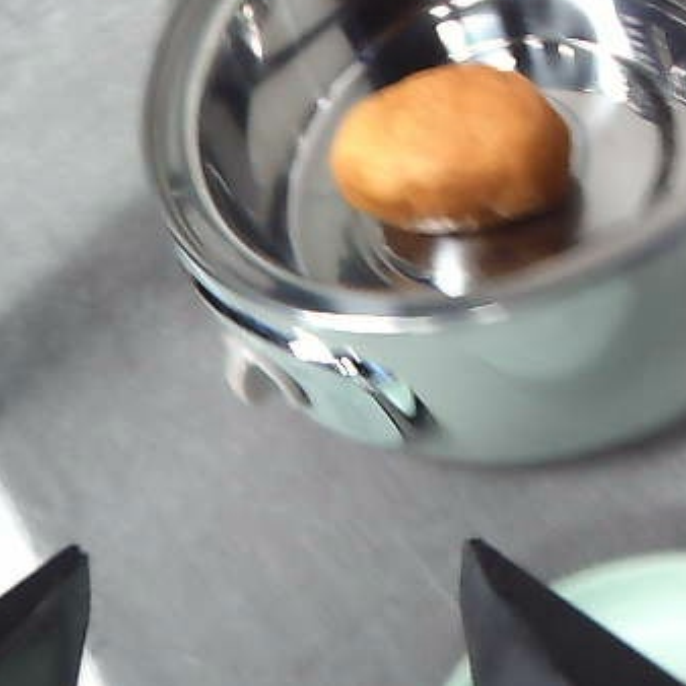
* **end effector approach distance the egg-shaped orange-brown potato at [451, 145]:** 23.5 cm
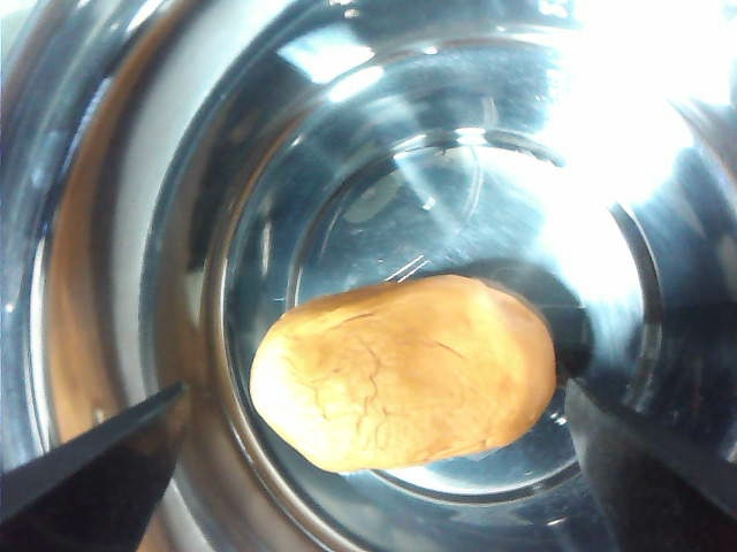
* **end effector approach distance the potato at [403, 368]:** 0.8 cm
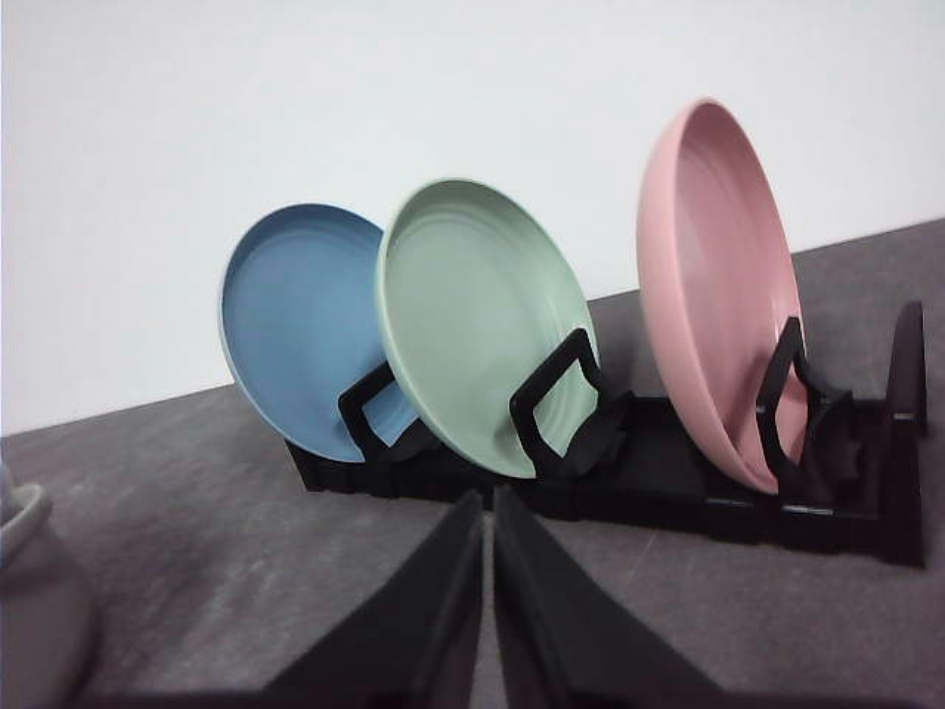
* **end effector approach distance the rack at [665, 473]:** 24.6 cm
